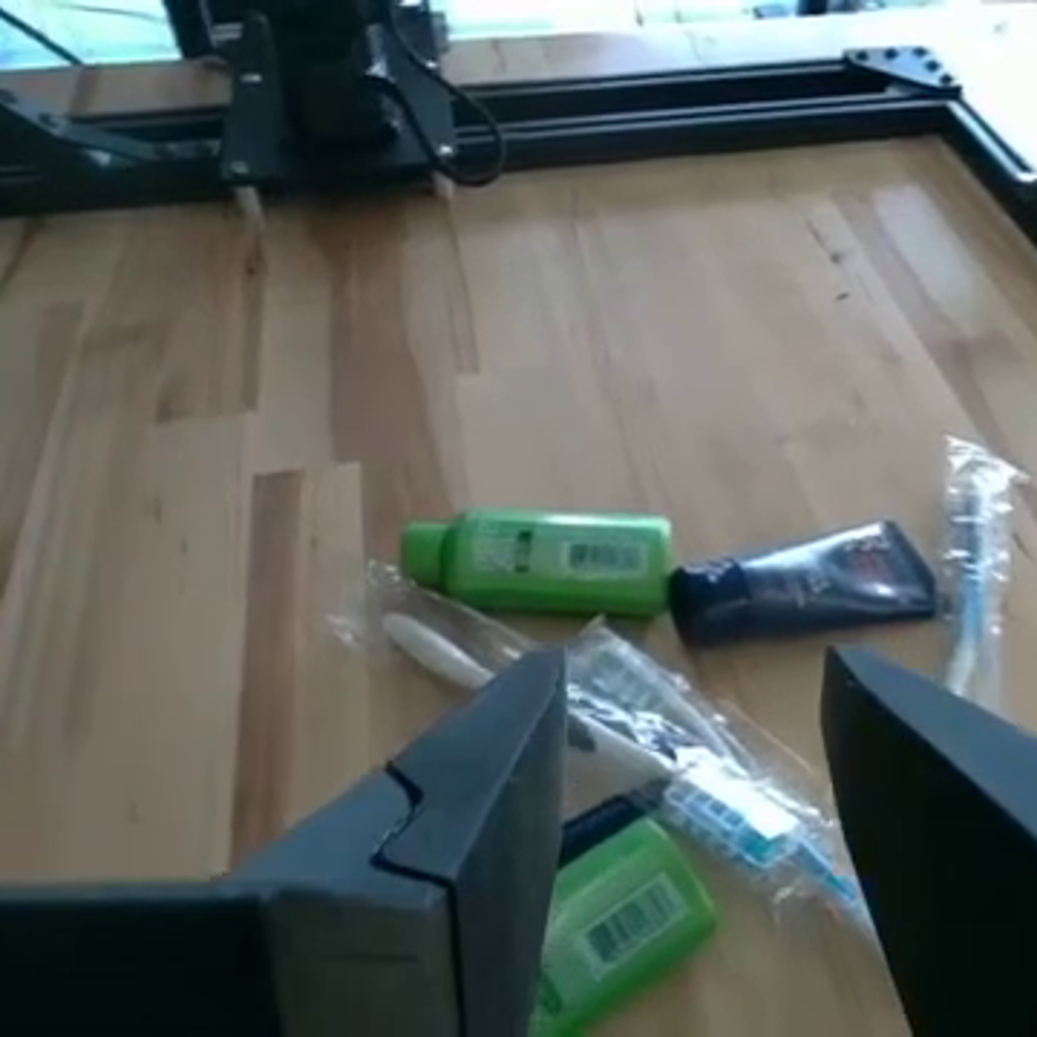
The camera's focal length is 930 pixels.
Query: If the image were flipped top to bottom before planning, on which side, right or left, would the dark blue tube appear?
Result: Right.
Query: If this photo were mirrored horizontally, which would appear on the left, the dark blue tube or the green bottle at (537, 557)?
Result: The dark blue tube.
